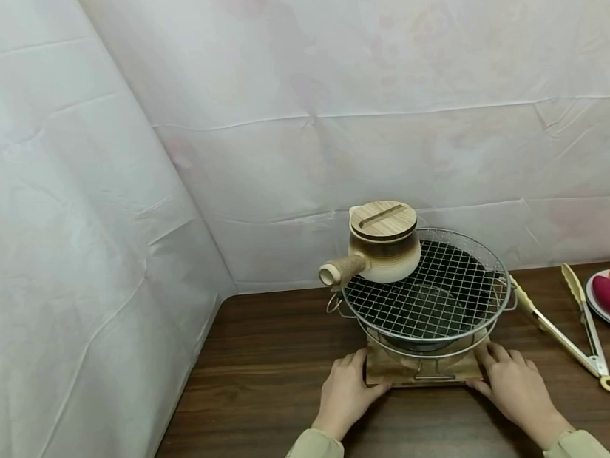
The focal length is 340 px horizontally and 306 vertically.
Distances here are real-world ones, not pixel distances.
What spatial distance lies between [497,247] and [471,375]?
28.1 cm

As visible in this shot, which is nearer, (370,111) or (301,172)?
(370,111)

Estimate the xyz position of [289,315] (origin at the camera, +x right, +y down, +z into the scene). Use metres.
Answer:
(-0.029, 0.201, 0.740)

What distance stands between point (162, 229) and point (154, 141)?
0.527 ft

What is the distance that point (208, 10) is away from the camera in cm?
42.7

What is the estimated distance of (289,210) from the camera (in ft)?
2.122

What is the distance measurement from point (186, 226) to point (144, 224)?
77 mm

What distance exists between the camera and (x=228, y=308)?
82.0 centimetres

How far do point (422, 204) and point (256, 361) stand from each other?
44.9cm

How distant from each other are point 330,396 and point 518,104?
0.536 meters

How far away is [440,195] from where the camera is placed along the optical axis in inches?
22.49

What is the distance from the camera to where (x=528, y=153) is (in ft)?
1.621

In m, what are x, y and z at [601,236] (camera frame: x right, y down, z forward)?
(0.573, 0.018, 0.592)

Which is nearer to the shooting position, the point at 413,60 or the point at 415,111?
the point at 413,60

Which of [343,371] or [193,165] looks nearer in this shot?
[343,371]

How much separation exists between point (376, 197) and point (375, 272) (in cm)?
15.5

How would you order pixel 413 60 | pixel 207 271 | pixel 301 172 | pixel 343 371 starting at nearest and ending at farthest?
pixel 413 60 < pixel 343 371 < pixel 301 172 < pixel 207 271

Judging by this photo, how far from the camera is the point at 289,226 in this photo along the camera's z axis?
0.674m

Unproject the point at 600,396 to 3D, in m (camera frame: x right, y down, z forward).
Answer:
(0.435, 0.276, 0.460)

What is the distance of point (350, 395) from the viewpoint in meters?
0.492

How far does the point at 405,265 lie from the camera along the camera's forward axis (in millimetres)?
522

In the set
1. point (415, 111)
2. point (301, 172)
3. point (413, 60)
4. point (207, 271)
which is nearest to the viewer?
point (413, 60)

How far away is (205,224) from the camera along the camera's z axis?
69.8 cm
